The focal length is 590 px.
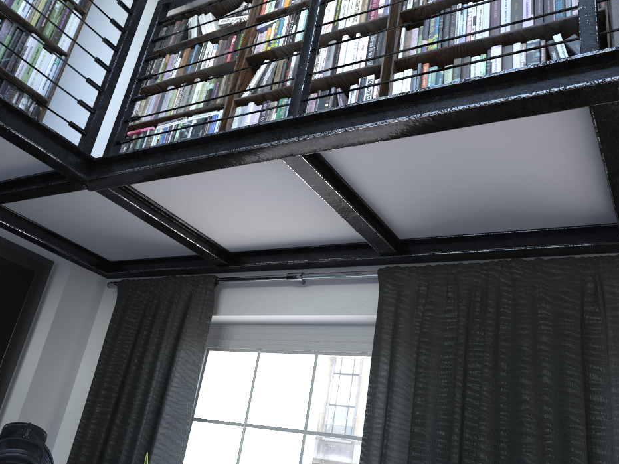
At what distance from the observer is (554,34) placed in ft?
7.57

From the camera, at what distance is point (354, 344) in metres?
2.56

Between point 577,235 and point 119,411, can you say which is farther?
point 119,411

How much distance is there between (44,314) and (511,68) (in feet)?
8.52

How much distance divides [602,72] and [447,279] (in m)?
1.05

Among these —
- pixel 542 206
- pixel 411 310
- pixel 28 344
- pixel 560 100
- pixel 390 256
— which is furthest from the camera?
pixel 28 344

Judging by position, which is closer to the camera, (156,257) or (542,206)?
(542,206)

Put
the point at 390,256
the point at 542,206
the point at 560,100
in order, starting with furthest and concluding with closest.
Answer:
the point at 390,256, the point at 542,206, the point at 560,100

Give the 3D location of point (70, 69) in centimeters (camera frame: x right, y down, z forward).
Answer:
(-135, -92, 329)

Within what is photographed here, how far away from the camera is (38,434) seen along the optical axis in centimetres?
218

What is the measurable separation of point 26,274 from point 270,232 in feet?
4.72

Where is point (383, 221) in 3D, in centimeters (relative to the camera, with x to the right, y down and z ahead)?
(29, -4, 230)

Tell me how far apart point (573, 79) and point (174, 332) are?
81.6 inches

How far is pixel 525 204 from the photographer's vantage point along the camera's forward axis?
2009 mm

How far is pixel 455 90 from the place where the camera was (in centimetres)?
153

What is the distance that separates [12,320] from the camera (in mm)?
3018

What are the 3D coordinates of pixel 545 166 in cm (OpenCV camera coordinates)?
(71, -20, 178)

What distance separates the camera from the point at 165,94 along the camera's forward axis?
347 centimetres

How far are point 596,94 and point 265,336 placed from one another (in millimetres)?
1901

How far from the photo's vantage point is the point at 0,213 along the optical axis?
2.82 metres

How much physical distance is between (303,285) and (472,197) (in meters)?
0.95

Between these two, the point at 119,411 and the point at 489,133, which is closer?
the point at 489,133

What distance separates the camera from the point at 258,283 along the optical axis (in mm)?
2821
